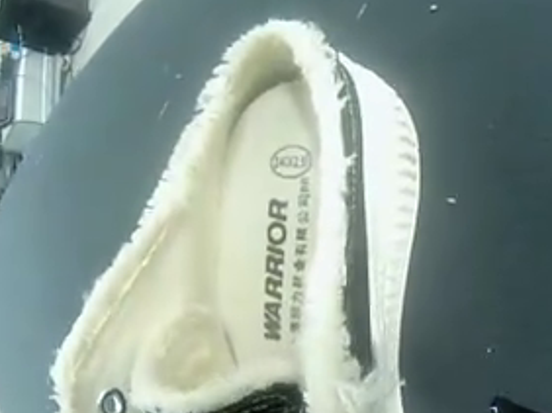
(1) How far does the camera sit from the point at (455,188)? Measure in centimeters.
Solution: roughly 13.9 cm
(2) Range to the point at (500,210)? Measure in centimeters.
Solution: roughly 12.9 cm
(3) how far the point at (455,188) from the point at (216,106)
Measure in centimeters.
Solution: roughly 9.0 cm
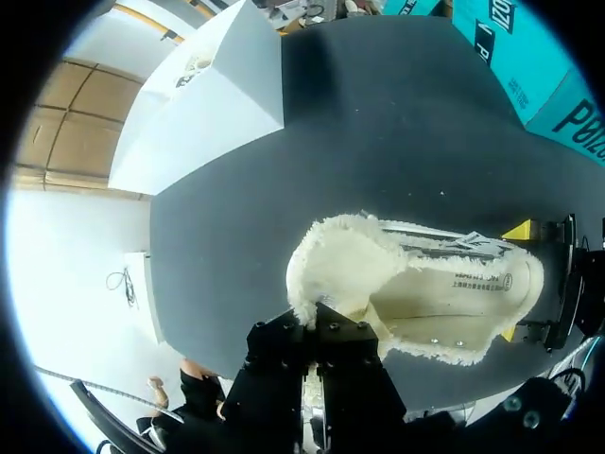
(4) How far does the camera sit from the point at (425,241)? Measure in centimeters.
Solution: roughly 17.0 cm
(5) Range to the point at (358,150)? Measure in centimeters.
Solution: roughly 20.6 cm
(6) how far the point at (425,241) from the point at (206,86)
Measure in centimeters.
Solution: roughly 25.6 cm
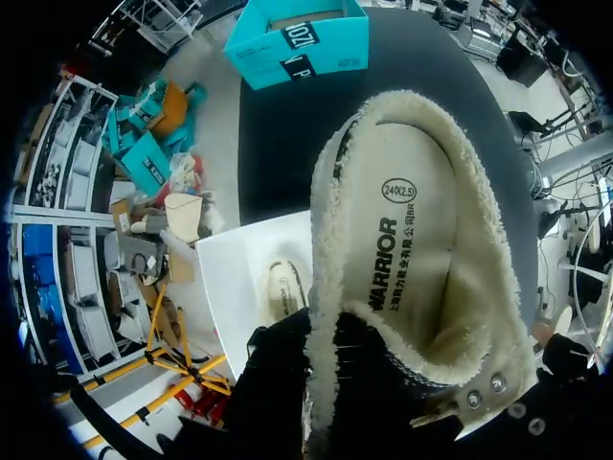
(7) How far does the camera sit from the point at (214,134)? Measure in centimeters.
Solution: roughly 118.6 cm
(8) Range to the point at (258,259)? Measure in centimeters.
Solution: roughly 37.9 cm
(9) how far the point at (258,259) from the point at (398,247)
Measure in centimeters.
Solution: roughly 30.7 cm
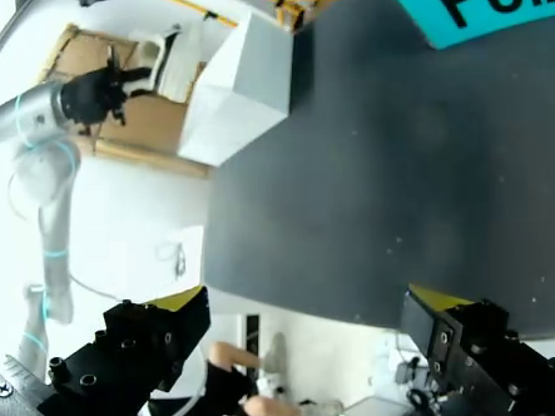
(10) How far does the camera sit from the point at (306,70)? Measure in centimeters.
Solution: roughly 52.9 cm
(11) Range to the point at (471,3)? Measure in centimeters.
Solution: roughly 17.0 cm
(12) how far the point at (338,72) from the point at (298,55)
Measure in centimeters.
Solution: roughly 18.9 cm
